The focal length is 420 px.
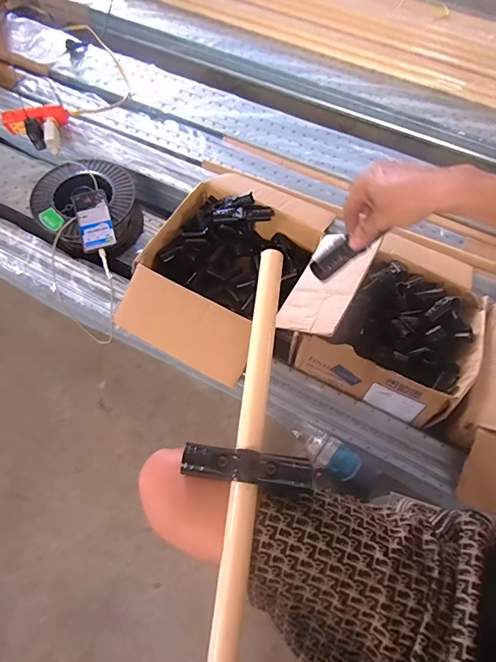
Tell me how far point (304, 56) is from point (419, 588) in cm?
153.9

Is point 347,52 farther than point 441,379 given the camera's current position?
Yes

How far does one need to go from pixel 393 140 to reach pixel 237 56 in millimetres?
594

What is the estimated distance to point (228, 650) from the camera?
1.163 ft

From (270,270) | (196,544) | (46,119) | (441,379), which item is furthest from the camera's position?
(46,119)

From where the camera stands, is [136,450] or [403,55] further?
[403,55]

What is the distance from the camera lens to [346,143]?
1209 millimetres

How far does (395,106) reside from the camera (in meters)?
1.286

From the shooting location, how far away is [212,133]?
1.230 metres

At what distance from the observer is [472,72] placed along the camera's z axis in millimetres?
1299

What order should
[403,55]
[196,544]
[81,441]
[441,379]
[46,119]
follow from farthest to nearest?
1. [403,55]
2. [46,119]
3. [81,441]
4. [441,379]
5. [196,544]

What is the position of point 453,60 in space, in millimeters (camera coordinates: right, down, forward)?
(642, -842, 1302)

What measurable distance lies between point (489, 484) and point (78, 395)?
83.2 centimetres

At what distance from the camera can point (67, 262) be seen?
947 mm

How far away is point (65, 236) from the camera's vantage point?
0.950 meters

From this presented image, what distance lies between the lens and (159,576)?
2.736ft

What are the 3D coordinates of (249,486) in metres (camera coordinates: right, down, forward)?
(0.001, 0.153, 0.408)

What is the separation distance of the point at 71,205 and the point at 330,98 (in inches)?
35.31

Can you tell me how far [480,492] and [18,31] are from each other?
6.035 feet

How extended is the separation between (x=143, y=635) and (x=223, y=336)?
22.44 inches

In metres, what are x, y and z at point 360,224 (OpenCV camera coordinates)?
(0.132, -0.125, 0.486)

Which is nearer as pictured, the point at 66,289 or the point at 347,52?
the point at 66,289

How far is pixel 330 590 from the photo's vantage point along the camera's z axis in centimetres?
39.3
